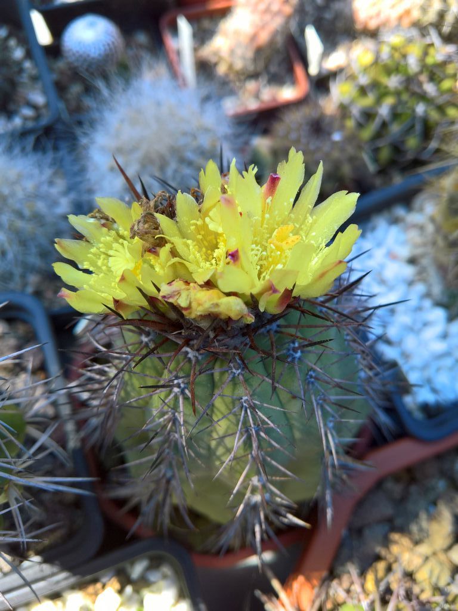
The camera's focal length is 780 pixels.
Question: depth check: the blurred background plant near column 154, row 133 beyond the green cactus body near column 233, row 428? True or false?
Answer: true

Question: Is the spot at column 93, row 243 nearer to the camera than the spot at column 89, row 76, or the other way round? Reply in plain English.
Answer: Looks like the spot at column 93, row 243.

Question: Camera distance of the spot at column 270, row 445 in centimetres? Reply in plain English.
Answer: Estimated at 20.8 centimetres.

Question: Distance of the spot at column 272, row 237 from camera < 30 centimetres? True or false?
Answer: true

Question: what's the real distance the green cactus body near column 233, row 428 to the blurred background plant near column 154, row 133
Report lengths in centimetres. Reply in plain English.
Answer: ~15.5 centimetres

